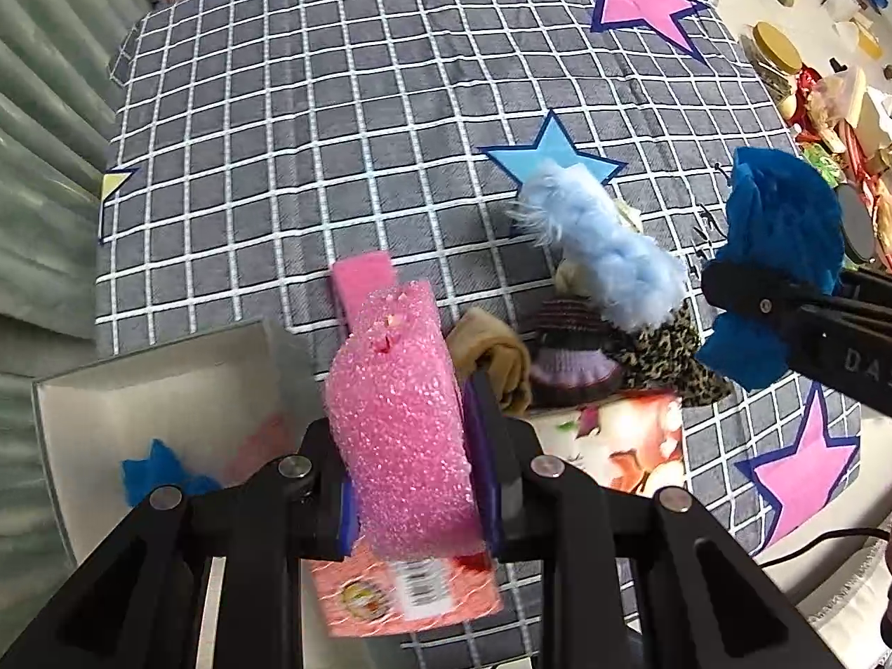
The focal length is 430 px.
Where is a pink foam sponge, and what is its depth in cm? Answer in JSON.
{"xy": [398, 423], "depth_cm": 7.4}
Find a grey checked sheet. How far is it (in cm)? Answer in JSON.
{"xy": [324, 114], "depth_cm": 36.6}
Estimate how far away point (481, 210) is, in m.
0.348
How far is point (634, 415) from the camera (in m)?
0.244
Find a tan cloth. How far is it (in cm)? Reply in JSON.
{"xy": [493, 353], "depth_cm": 25.0}
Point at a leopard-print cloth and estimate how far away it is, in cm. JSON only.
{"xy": [668, 353], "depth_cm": 28.0}
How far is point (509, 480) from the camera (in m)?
0.074
